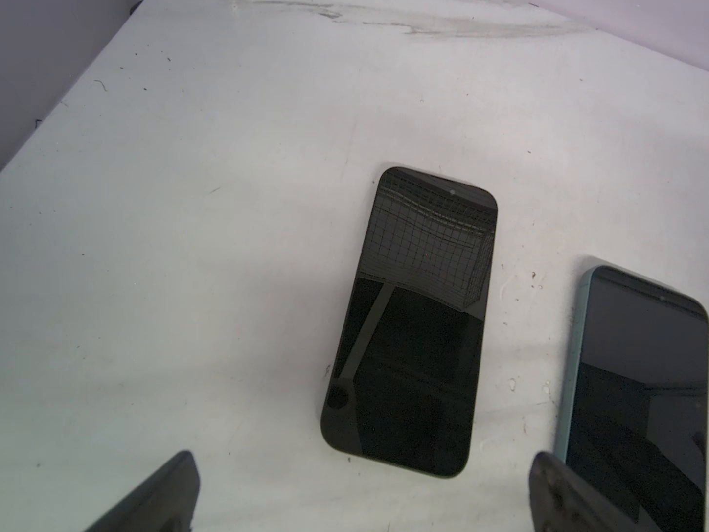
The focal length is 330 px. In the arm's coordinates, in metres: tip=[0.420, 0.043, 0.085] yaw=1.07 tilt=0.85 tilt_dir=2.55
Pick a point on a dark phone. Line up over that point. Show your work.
Dark phone: pixel (408, 326)
Where the gripper would land: (350, 457)
Offset right in the picture ≈ 0.030 m
Offset up in the picture ≈ 0.058 m
Picture right, in the arm's axes = (cos(yaw), sin(yaw)) = (cos(1.07), sin(1.07)) = (0.480, 0.877)
Picture up, in the arm's axes = (-sin(yaw), cos(yaw)) = (-0.877, 0.480)
Move = offset right × picture right + offset up × picture up = 0.030 × (0.480, 0.877) + 0.058 × (-0.877, 0.480) = (-0.036, 0.054) m
Target = tip + move = (0.420, 0.043) + (-0.036, 0.054) = (0.384, 0.097) m
Distance to move = √((-0.036)² + 0.054²) = 0.065 m
Lined up to begin with (within 0.02 m)? 0.065 ≥ 0.02, so no
